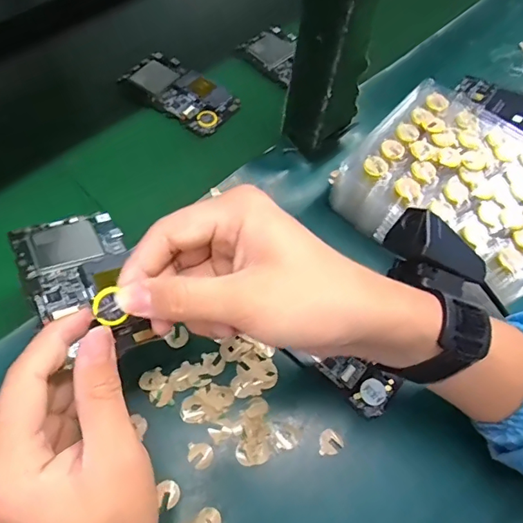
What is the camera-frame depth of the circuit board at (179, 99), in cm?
50.3
